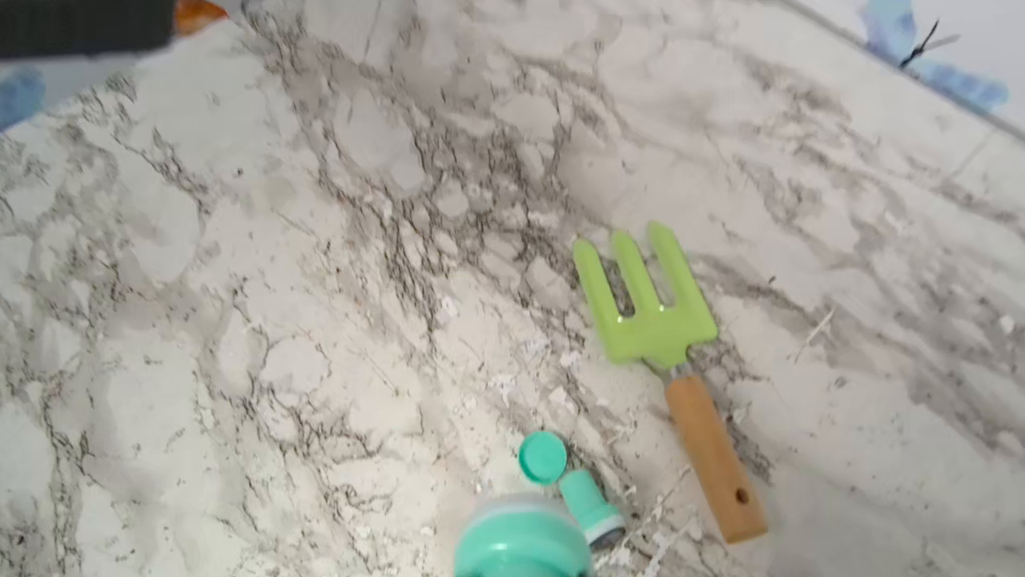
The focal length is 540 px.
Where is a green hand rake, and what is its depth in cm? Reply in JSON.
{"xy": [653, 336], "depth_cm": 32.2}
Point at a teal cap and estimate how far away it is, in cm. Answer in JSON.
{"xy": [541, 453], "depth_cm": 29.5}
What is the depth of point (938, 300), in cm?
33.7
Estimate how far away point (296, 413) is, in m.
0.31
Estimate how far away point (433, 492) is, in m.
0.29
